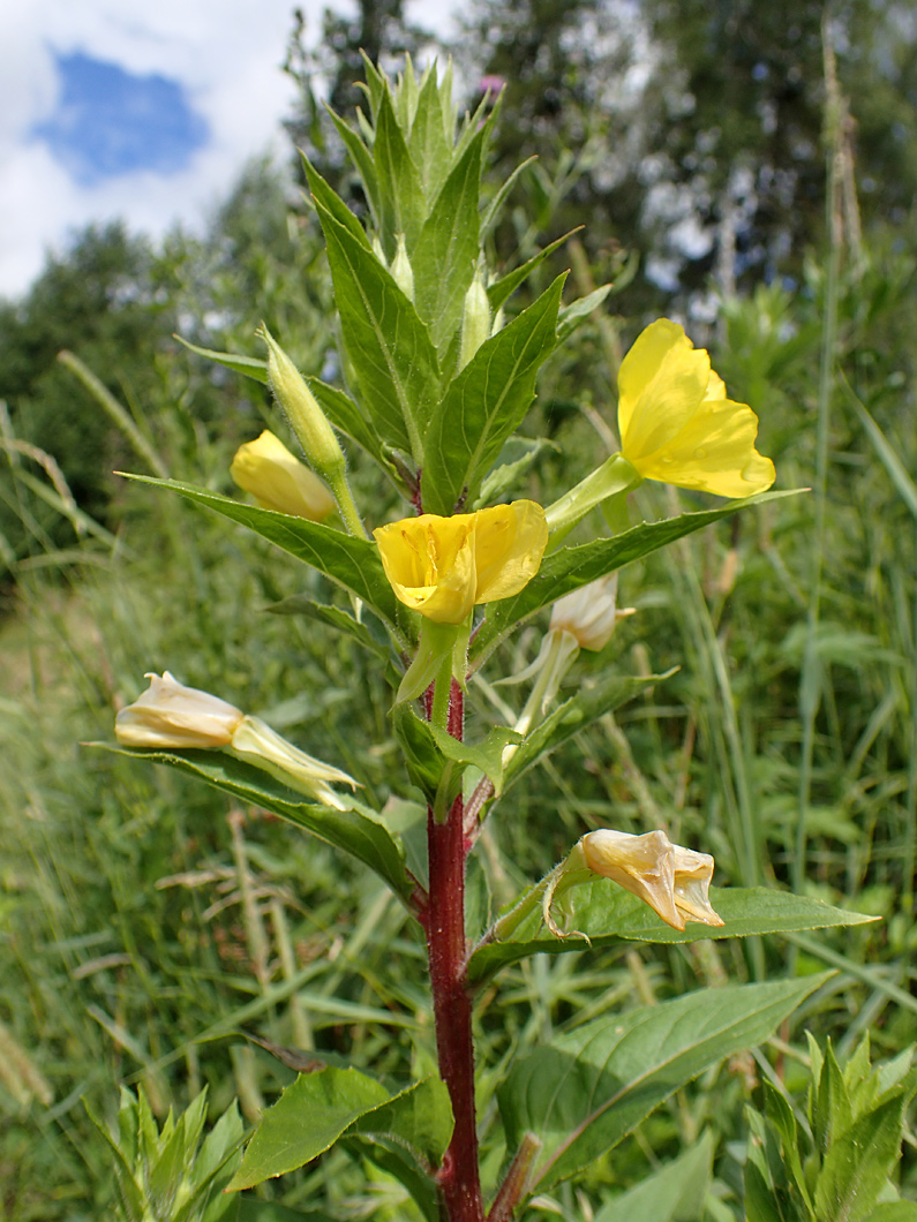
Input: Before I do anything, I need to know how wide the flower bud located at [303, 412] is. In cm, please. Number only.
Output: 0.6
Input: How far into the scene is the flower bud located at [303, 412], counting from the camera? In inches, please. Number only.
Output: 7.1
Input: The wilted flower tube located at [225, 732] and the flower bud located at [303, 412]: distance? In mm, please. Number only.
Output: 65
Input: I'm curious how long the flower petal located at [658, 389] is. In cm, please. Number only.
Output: 2.8
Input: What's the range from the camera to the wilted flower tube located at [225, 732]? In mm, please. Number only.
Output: 190
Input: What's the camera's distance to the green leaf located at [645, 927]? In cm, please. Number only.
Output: 16.8
